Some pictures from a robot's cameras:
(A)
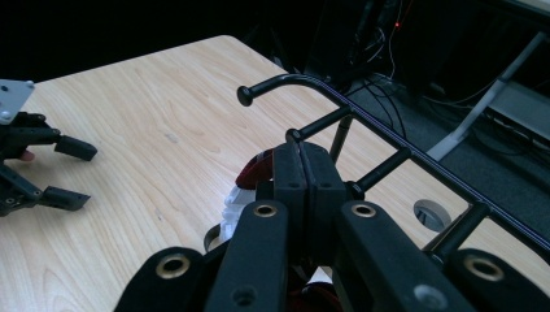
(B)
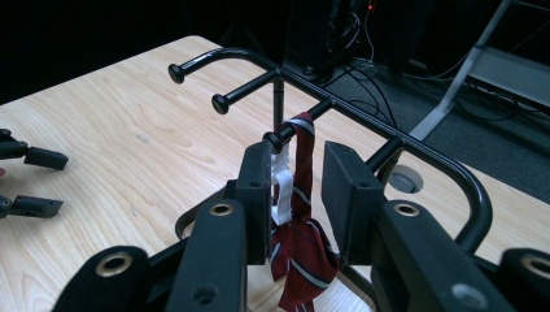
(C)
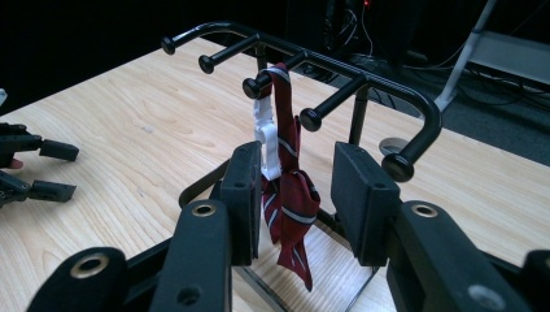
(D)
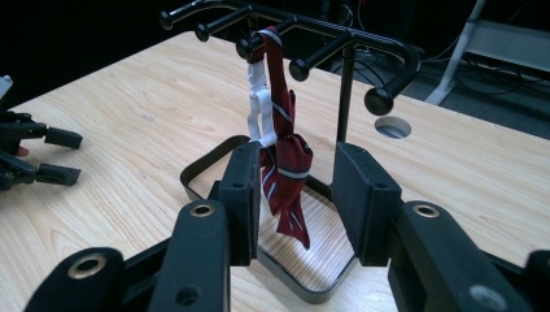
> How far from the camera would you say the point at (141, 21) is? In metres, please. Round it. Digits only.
1.05
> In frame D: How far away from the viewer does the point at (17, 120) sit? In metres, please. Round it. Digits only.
0.35
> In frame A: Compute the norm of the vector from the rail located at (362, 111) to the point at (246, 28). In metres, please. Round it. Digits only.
1.44
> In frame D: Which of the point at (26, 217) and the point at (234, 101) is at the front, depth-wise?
point at (26, 217)
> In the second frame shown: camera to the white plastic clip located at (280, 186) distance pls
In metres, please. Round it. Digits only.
0.18
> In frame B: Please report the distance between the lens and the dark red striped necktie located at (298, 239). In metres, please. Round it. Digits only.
0.19
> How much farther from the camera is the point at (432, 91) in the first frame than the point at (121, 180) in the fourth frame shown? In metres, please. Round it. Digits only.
1.48
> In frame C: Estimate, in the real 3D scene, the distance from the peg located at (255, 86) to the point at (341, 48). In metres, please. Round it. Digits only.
1.78
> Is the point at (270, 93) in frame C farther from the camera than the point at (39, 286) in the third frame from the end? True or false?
false
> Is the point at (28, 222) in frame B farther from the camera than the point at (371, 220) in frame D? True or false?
true
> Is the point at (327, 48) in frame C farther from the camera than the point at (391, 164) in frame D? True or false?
true
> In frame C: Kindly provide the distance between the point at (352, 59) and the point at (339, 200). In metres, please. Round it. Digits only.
1.94
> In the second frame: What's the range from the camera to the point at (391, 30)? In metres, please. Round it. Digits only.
1.54
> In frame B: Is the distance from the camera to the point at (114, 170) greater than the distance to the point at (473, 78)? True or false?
false
